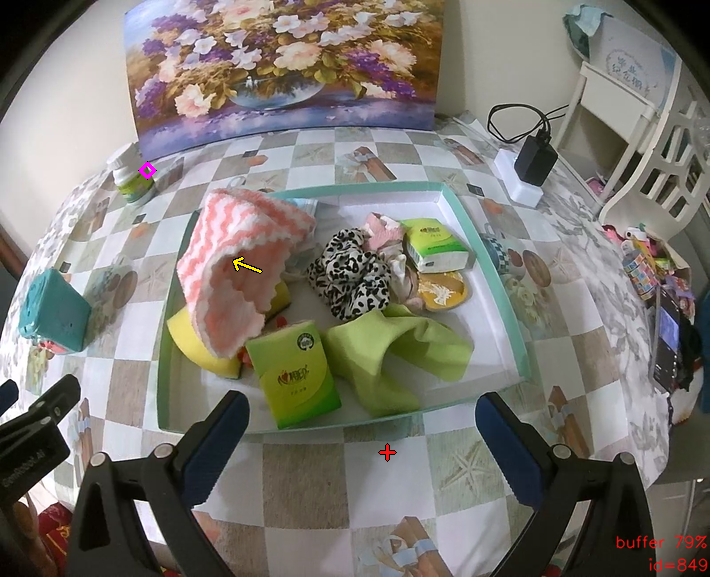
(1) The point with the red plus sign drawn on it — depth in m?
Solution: 0.181 metres
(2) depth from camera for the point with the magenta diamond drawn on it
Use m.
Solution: 0.286 metres
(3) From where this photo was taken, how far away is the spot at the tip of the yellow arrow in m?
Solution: 0.156 metres
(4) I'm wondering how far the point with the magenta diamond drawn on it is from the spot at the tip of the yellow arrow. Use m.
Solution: 0.343 metres
